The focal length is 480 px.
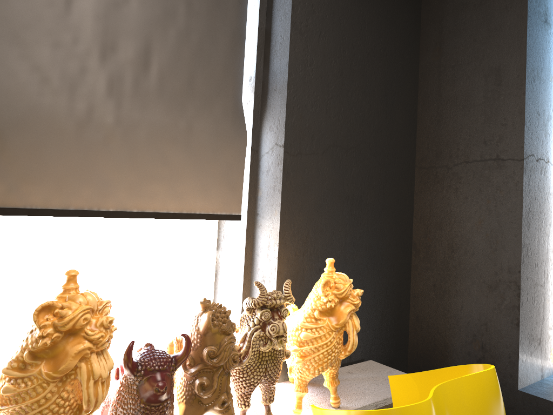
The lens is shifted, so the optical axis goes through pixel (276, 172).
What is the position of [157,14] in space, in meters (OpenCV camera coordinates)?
(-0.55, -0.74, 2.22)

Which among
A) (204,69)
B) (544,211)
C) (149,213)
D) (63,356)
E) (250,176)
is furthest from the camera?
(544,211)

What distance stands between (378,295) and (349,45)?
1473mm

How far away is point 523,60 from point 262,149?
59.3 inches

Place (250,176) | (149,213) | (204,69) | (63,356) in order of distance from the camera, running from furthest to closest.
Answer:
1. (250,176)
2. (204,69)
3. (149,213)
4. (63,356)

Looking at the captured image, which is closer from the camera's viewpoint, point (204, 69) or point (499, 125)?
point (204, 69)

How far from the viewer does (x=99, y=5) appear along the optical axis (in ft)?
6.74

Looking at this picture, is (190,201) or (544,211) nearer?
(190,201)

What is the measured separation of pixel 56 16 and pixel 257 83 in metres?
1.02

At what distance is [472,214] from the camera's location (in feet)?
9.07

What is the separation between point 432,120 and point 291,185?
1.15 meters

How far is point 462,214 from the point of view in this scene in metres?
2.81

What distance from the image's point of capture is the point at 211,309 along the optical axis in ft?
5.46

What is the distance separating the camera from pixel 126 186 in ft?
6.95

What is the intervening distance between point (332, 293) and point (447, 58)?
178 cm

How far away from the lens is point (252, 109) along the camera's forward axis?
2560 mm

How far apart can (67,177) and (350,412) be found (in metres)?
1.40

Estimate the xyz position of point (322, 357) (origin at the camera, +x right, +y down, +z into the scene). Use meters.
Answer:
(0.19, 0.75, 1.94)

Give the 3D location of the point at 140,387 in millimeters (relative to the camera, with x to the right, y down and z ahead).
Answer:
(-416, 654, 1458)

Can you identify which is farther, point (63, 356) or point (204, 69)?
point (204, 69)

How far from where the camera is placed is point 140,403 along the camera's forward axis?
145 cm

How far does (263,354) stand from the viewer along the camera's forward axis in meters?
1.83

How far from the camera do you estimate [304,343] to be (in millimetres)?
1944
